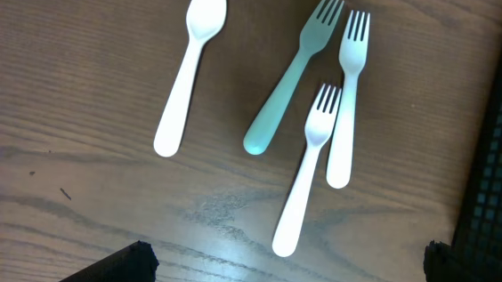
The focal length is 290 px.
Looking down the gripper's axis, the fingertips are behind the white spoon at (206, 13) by 22 centimeters.
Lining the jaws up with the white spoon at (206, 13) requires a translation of 7 centimeters left and 7 centimeters up.
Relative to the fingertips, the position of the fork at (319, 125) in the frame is higher.
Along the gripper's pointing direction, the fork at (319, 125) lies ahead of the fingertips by 18 centimeters.
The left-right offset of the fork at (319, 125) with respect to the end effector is 3 centimeters right.
